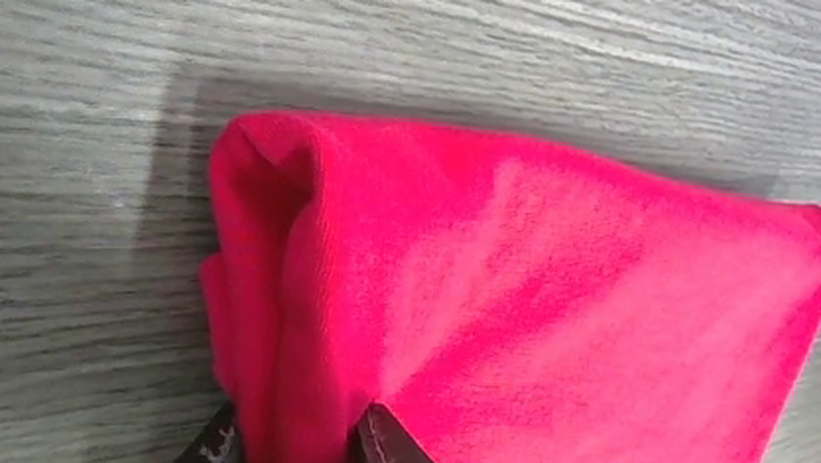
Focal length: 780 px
the red cloth at (304, 436) from gripper fingertips:
0.7 in.
